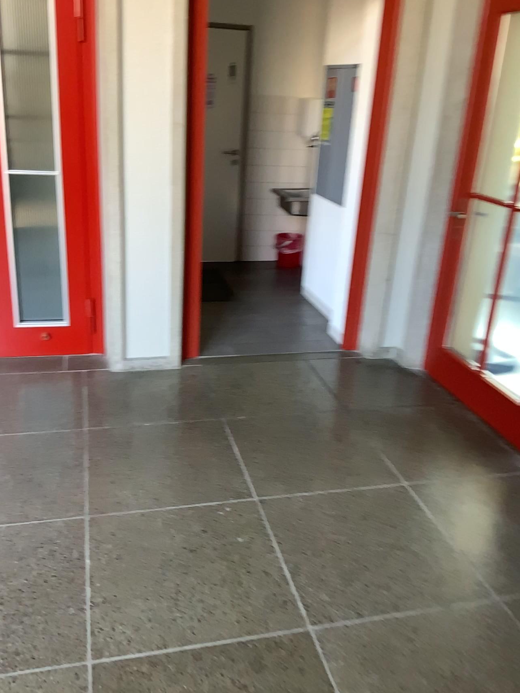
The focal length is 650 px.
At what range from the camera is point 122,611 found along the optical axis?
2065 mm

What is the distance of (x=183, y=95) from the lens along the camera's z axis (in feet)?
10.8

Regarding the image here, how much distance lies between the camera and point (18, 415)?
10.4ft

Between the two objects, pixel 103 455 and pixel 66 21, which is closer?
pixel 103 455

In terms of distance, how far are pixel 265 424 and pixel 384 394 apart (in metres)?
0.79

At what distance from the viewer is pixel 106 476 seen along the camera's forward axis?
2.74 m

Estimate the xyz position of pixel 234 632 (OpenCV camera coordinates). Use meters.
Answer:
(-0.08, 0.88, 2.02)

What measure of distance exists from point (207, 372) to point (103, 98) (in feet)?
5.22

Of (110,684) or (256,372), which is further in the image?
(256,372)

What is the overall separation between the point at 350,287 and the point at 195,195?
1.17 meters

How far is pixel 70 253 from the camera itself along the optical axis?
12.2 feet

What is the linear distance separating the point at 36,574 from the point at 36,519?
0.30 m

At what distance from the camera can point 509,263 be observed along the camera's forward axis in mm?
3225

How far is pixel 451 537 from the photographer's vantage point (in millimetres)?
2510

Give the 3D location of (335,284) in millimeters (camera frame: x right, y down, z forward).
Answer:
(525, -431, 4499)

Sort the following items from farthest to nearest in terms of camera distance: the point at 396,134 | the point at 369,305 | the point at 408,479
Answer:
the point at 369,305 → the point at 396,134 → the point at 408,479

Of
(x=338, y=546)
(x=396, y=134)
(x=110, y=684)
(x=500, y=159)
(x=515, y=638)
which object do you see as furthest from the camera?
(x=396, y=134)

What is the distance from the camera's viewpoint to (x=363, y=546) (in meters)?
2.43

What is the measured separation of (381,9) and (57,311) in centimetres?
262

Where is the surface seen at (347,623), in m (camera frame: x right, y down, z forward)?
(0.28, 0.88, 2.09)

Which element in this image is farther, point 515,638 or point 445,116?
point 445,116

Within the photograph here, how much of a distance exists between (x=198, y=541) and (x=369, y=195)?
7.81 ft

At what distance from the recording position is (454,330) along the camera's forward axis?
3767 mm
